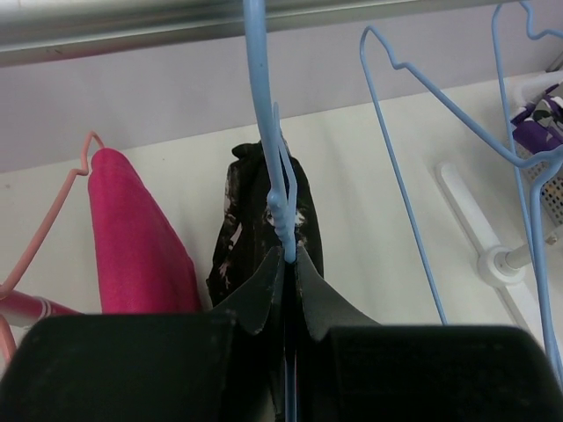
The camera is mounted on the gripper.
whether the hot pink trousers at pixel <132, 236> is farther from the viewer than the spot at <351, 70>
No
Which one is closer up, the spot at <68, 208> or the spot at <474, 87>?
The spot at <68, 208>
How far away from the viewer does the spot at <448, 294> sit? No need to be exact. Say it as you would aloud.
Fifty centimetres
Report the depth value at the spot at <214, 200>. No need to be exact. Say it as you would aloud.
Fifty-six centimetres
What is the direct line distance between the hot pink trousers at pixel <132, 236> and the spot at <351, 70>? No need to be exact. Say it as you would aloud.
Forty-six centimetres
